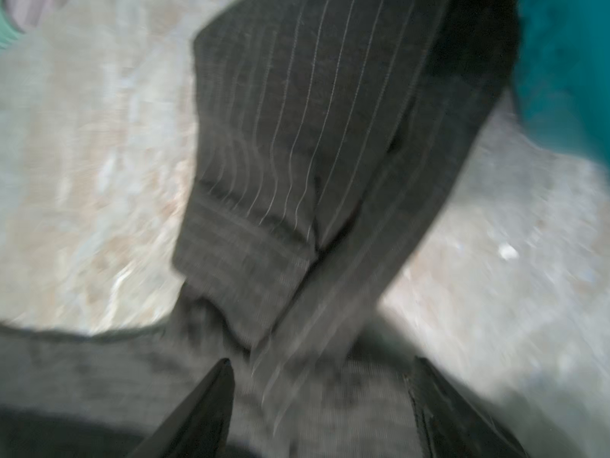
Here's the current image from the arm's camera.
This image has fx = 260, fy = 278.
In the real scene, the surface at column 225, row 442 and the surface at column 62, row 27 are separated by 30.2 cm, point to point.
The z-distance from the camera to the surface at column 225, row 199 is 16.7 cm.
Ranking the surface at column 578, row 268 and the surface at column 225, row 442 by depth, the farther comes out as the surface at column 578, row 268.
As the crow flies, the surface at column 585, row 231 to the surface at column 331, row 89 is 14.7 cm.
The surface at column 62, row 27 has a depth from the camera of 21.5 cm.
